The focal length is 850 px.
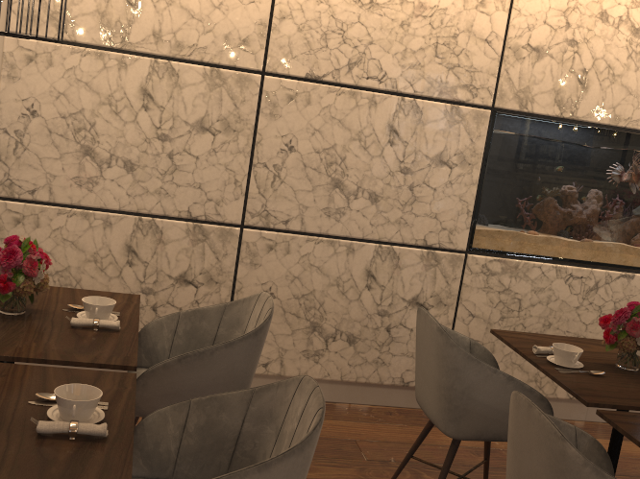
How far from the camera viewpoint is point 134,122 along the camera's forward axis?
419cm

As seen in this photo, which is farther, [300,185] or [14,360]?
[300,185]

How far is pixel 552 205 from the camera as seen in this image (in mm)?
4730

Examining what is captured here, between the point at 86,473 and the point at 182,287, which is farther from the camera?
the point at 182,287

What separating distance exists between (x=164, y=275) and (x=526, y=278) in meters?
1.99

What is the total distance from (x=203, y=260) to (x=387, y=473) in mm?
1414

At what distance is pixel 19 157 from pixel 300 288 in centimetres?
156

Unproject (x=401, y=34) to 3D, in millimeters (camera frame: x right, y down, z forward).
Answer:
(417, -1058, 4366)

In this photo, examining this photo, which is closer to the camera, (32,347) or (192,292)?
(32,347)

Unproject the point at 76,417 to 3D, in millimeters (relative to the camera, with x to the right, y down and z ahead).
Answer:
(-629, 459, 2198)

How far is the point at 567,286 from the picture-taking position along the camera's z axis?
4.83 meters

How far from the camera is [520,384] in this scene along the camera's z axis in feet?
10.6

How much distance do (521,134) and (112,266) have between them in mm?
2276

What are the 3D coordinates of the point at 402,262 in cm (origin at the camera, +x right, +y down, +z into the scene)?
(44, 12, 461)

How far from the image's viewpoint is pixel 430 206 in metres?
4.57

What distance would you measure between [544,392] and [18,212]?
305cm

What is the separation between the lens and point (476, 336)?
15.7 feet

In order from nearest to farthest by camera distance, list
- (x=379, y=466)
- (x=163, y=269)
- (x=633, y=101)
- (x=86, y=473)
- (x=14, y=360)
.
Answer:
(x=86, y=473) < (x=14, y=360) < (x=379, y=466) < (x=163, y=269) < (x=633, y=101)

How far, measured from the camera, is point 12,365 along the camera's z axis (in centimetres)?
255

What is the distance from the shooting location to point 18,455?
1.99m

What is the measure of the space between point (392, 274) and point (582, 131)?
4.31 ft

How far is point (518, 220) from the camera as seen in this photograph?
4.71m

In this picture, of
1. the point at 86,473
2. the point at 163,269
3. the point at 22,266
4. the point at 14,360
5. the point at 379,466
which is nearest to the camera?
the point at 86,473
